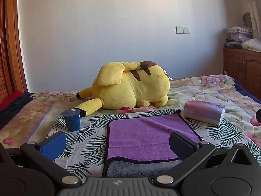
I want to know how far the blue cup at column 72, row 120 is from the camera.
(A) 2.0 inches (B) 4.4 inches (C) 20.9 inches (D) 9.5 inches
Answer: C
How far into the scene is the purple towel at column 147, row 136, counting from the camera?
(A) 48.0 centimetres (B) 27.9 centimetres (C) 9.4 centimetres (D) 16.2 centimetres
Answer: A
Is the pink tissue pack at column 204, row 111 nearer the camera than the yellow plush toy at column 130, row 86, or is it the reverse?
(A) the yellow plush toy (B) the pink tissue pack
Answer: B
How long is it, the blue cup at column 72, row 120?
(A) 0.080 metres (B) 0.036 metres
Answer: A
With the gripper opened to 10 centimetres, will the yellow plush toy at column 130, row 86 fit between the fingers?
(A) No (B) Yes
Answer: A
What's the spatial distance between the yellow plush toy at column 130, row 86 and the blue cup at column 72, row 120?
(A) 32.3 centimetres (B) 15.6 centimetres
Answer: A
